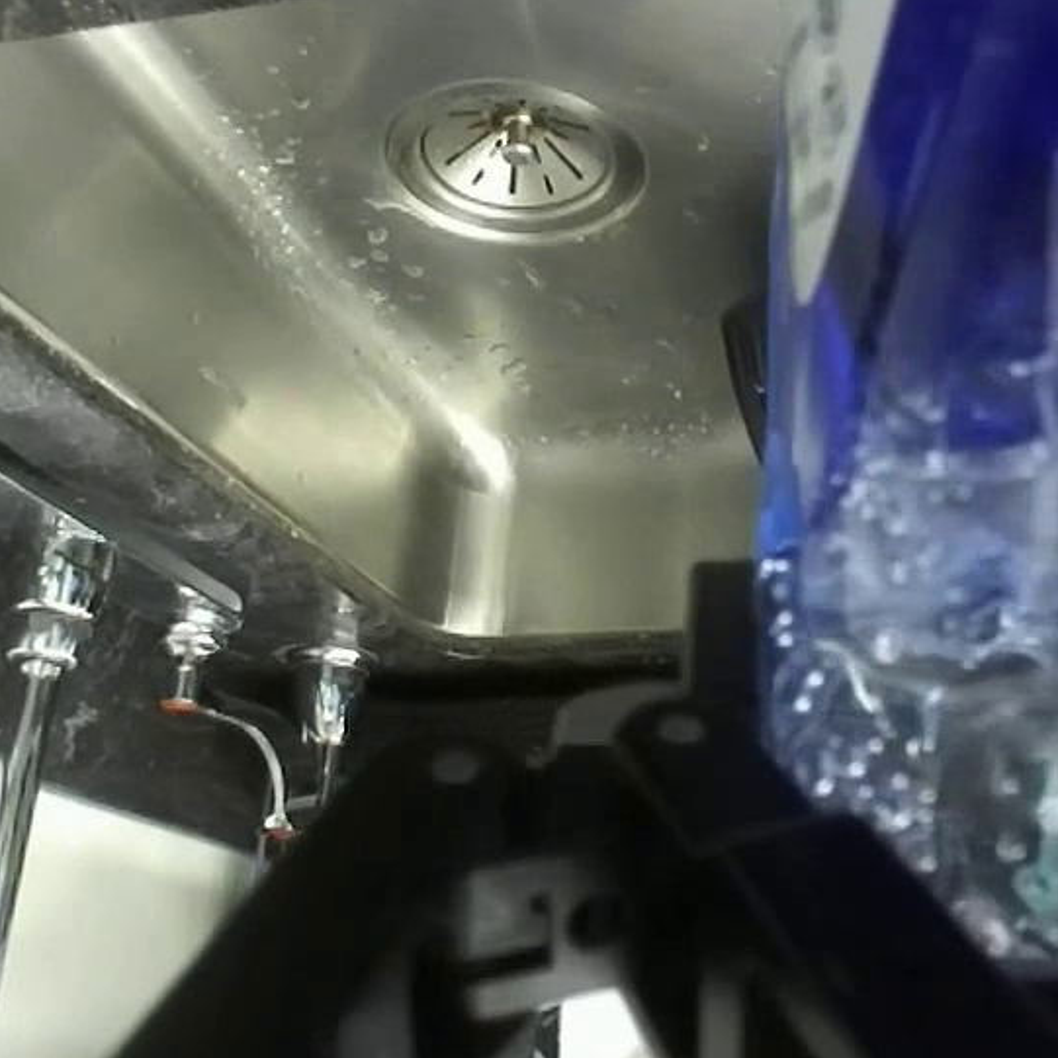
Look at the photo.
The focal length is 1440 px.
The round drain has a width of 11 centimetres.
